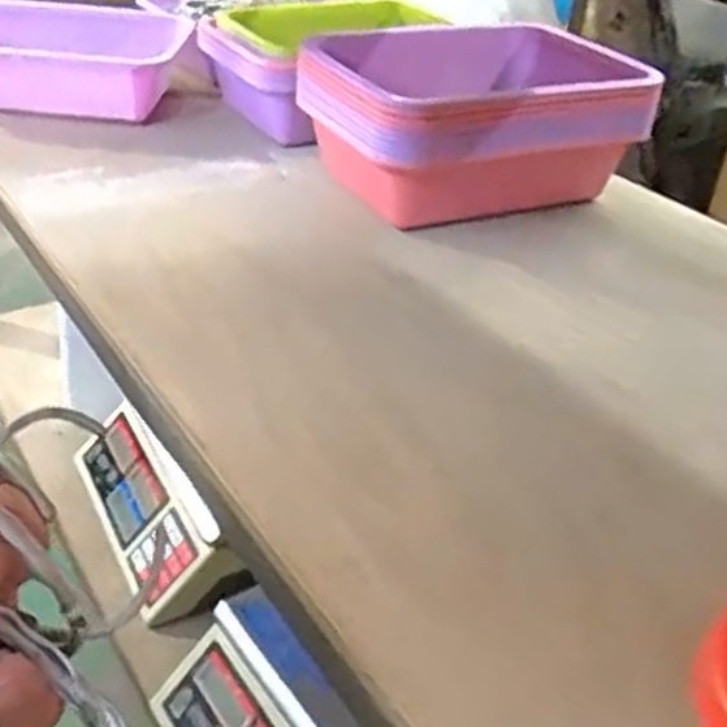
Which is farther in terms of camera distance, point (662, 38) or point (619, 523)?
point (662, 38)

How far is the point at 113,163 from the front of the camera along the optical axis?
0.91 m

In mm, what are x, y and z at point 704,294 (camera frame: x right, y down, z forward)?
(282, -58, 769)

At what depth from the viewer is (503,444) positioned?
0.59 metres

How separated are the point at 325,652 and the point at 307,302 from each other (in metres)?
0.32

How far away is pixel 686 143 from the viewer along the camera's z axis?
198.2 centimetres

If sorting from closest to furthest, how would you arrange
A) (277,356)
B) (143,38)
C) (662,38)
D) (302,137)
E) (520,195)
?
(277,356), (520,195), (302,137), (143,38), (662,38)

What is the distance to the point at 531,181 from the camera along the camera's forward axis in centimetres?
82.8

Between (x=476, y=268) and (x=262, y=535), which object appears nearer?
(x=262, y=535)

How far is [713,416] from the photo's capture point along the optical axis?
627 mm

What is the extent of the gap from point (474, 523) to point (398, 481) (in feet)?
0.17

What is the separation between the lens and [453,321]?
71.5 centimetres

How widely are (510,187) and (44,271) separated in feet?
1.36

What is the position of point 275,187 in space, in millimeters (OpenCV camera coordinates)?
(-89, -176, 905)

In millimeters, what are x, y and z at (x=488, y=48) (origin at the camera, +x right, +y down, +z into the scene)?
(126, -318, 915)

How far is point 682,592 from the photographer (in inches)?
18.81

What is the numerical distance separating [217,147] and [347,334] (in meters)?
0.39

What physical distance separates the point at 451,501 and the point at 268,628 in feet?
1.02

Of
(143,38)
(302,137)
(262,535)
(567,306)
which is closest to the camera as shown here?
(262,535)

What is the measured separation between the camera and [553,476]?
22.34 inches

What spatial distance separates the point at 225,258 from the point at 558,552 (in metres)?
0.38

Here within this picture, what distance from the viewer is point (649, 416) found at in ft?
2.06
